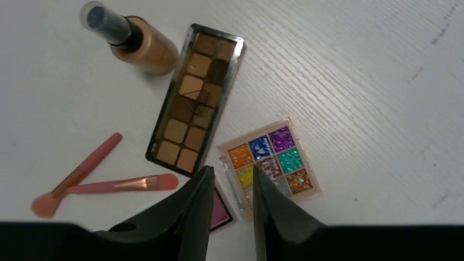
Q1. Does the brown-toned palette at (195, 98) sit on the left-hand side of the gripper in this picture?
A) Yes
B) No
A1. A) Yes

Q2. Right or left: which way to slide the gripper toward the multicolour palette at (268, 160)?
A) left
B) right
A2. B) right

Q3. tcp to the upright beige bottle along the approach axis, how far
A) 56 millimeters
B) 118 millimeters
A3. B) 118 millimeters

Q4. is the upright beige bottle on the gripper's right side
A) No
B) Yes
A4. A) No

Q5. 40 millimeters forward along the gripper axis — would that still leave it short of the multicolour palette at (268, 160)?
A) No
B) Yes
A5. B) Yes

Q6. if the hand moves 50 millimeters straight ahead, does it still fall short of the brown-toned palette at (195, 98)
A) No
B) Yes
A6. B) Yes

